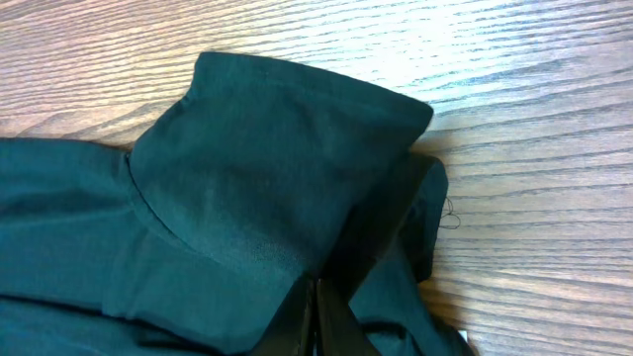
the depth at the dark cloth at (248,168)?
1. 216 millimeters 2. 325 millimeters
1. 216 millimeters
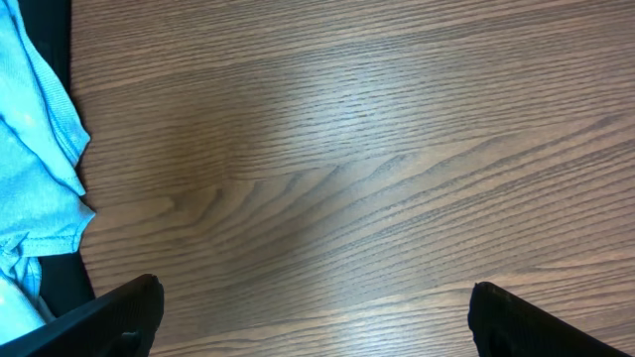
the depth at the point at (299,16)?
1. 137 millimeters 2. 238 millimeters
2. 238 millimeters
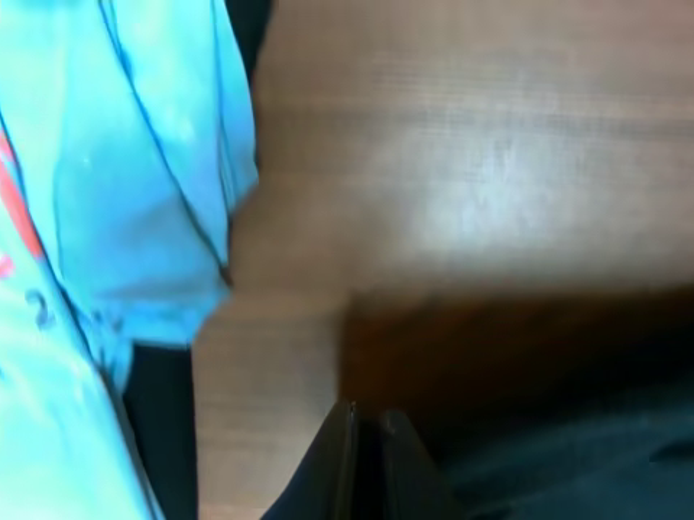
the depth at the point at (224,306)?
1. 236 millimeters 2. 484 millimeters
1. 236 millimeters
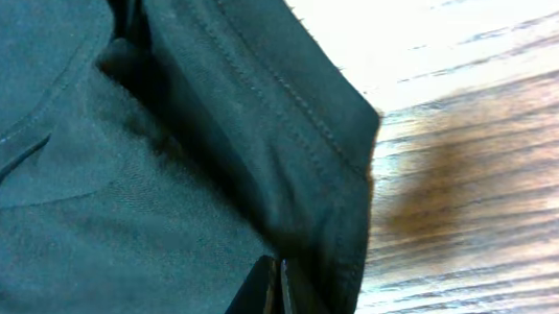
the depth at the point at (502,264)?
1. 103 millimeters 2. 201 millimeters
1. 103 millimeters
